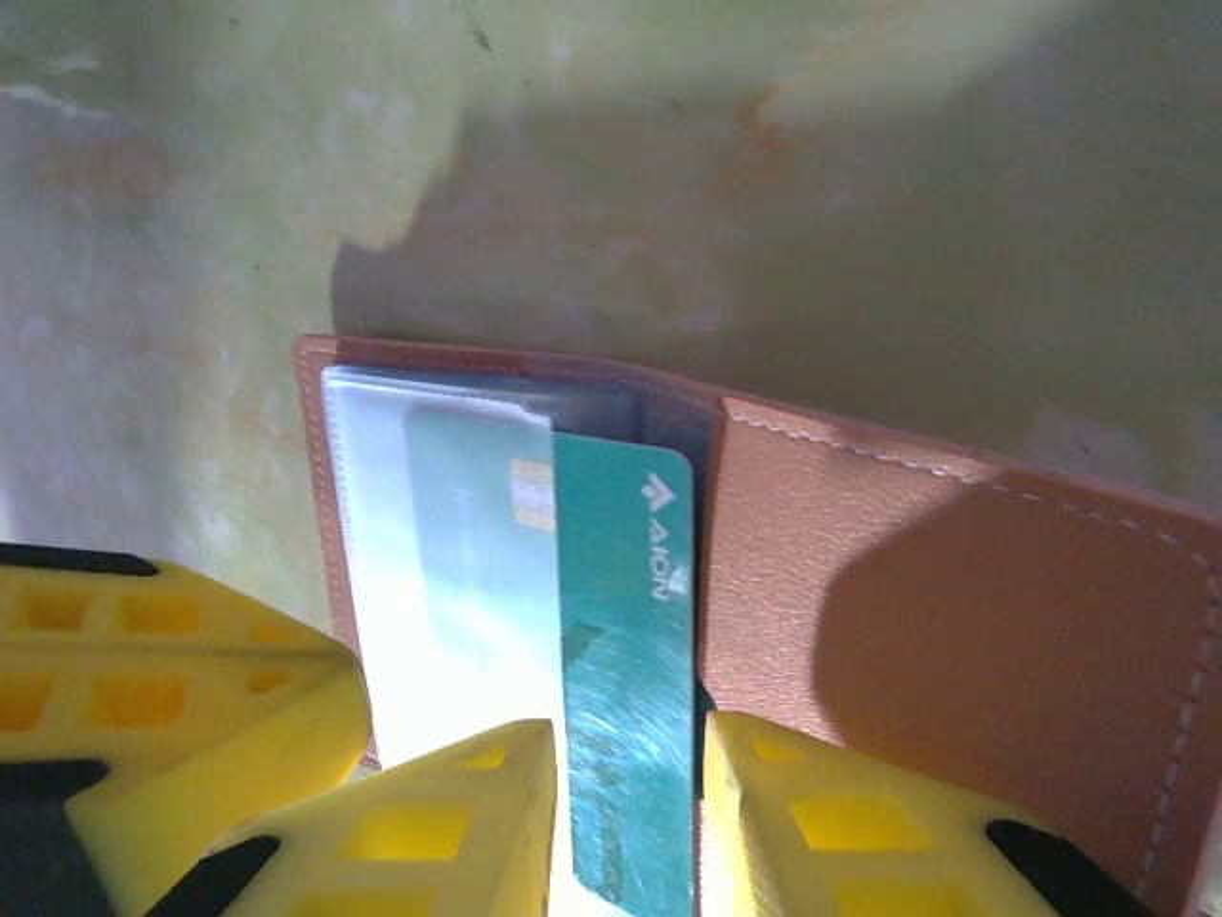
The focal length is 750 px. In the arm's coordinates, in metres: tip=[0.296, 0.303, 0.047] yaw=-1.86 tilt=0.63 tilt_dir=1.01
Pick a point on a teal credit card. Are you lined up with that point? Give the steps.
Teal credit card: pixel (621, 491)
Going straight down, the gripper lands at: (688, 696)
Error right in the picture ~ -0.010 m
Error up in the picture ~ 0.029 m
Picture right, in the arm's axes = (cos(yaw), sin(yaw)) = (cos(-1.86), sin(-1.86)) = (-0.285, -0.958)
Picture up, in the arm's axes = (-sin(yaw), cos(yaw)) = (0.958, -0.285)
Move = error right * picture right + error up * picture up = -0.010 * (-0.285, -0.958) + 0.029 * (0.958, -0.285) = (0.031, 0.001) m
Target = tip + move = (0.296, 0.303) + (0.031, 0.001) = (0.327, 0.304) m
Distance to move = sqrt(0.031**2 + 0.001**2) = 0.031 m
Lined up (within 0.02 m)? 0.031 >= 0.02, so no
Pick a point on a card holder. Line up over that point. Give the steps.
Card holder: pixel (995, 625)
Going straight down, the gripper lands at: (688, 696)
Error right in the picture ~ 0.036 m
Error up in the picture ~ 0.018 m
Picture right, in the arm's axes = (cos(yaw), sin(yaw)) = (cos(-1.86), sin(-1.86)) = (-0.285, -0.958)
Picture up, in the arm's axes = (-sin(yaw), cos(yaw)) = (0.958, -0.285)
Move = error right * picture right + error up * picture up = 0.036 * (-0.285, -0.958) + 0.018 * (0.958, -0.285) = (0.007, -0.040) m
Target = tip + move = (0.296, 0.303) + (0.007, -0.040) = (0.303, 0.263) m
Distance to move = sqrt(0.007**2 + (-0.040)**2) = 0.041 m
Lined up before moving (within 0.02 m)? 0.041 >= 0.02, so no
